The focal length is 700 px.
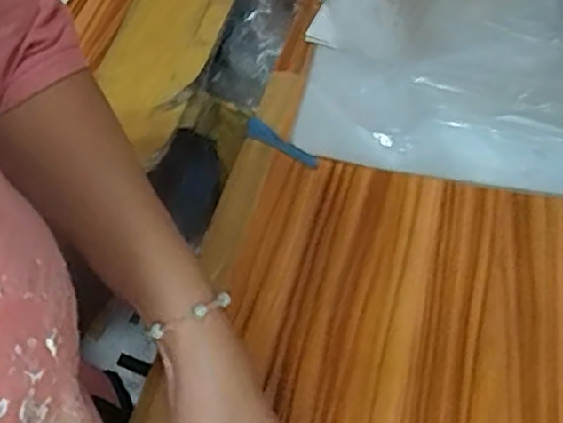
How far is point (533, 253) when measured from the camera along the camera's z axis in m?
0.522

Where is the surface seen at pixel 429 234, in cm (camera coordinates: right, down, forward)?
(10.6, 1.4, 53.0)

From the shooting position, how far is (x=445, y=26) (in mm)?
620

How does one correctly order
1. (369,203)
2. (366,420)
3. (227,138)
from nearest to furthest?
(366,420), (369,203), (227,138)

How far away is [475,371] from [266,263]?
0.512 feet

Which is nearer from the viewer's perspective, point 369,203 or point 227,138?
point 369,203

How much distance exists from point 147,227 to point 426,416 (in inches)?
8.75

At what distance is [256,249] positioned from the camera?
0.536m

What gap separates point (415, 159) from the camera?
0.586 meters

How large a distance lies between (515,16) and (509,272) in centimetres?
24.2

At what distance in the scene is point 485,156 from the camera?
56.9cm

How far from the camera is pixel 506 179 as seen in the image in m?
0.568

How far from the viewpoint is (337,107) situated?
60.1 cm

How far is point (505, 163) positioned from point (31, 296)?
0.441 meters

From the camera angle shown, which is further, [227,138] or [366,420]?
[227,138]

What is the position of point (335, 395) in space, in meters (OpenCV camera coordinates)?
(0.033, 0.116, 0.475)

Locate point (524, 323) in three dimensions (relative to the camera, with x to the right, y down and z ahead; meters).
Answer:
(0.161, 0.073, 0.504)

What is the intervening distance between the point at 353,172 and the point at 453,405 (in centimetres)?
18.5

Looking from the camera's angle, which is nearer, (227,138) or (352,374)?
(352,374)

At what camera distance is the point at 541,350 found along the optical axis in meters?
0.498

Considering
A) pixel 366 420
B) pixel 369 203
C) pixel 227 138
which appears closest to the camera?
pixel 366 420

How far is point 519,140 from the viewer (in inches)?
22.08

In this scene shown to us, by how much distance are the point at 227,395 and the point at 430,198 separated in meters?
0.253
